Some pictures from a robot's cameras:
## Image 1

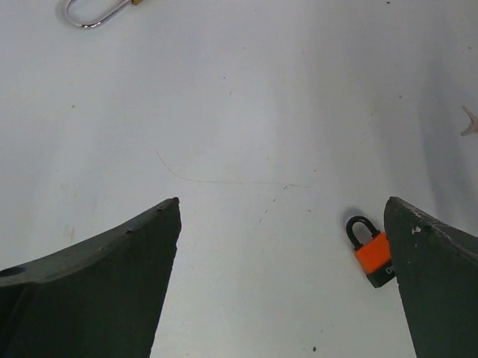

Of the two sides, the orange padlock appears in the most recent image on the right.
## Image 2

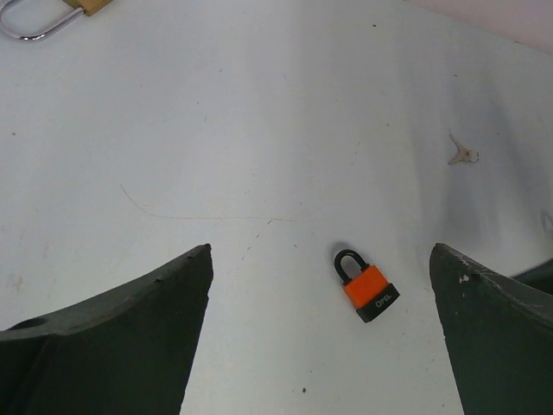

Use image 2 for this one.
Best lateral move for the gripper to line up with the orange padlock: right.
